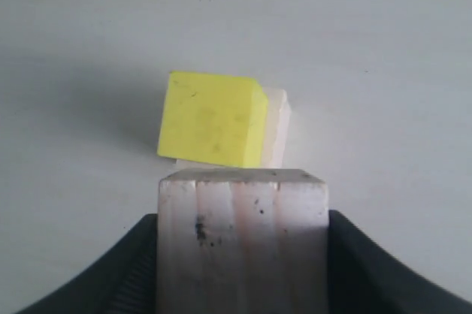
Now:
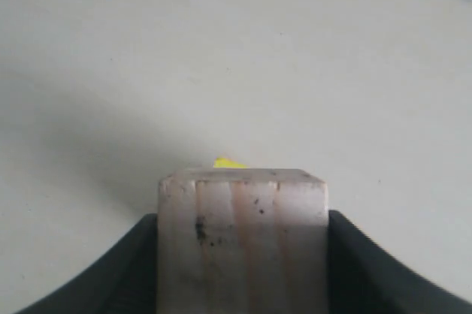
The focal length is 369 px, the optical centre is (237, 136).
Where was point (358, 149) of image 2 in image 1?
[345, 40]
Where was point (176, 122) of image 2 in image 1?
[171, 59]
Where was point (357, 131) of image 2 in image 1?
[341, 23]
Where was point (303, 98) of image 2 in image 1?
[283, 5]
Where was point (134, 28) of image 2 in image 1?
out of view
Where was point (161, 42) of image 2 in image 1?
out of view
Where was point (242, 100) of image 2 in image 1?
[226, 23]
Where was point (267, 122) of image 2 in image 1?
[253, 37]
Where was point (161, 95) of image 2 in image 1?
[154, 38]
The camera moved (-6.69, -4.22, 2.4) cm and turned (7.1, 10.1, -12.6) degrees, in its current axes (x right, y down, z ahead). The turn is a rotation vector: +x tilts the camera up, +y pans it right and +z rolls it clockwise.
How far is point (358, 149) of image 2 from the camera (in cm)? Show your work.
In image 1: (345, 40)
Lens distortion: small
Corrected for the turn = (345, 40) rotated by (-7.1, -10.1, 12.6) degrees = (288, 107)
Disparity in x = 288 − 358 = -70 px
Pixels from centre = 288 − 237 = 51 px
Depth = (focal length × move right − pixels from centre × move ahead) / disparity = (369 × (-6.69) − 51 × 2.4) / (-70) = (-2468.61 − 122.4) / (-70) = -2591.01 / (-70) = 37.0 cm
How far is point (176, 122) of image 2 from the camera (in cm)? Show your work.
In image 1: (171, 59)
Lens distortion: small
Corrected for the turn = (171, 59) rotated by (-7.1, -10.1, 12.6) degrees = (118, 83)
Disparity in x = 118 − 176 = -58 px
Pixels from centre = 118 − 237 = -119 px
Depth = (focal length × move right − pixels from centre × move ahead) / disparity = (369 × (-6.69) − (-119) × 2.4) / (-58) = (-2468.61 − (-285.6)) / (-58) = -2183.01 / (-58) = 37.6 cm
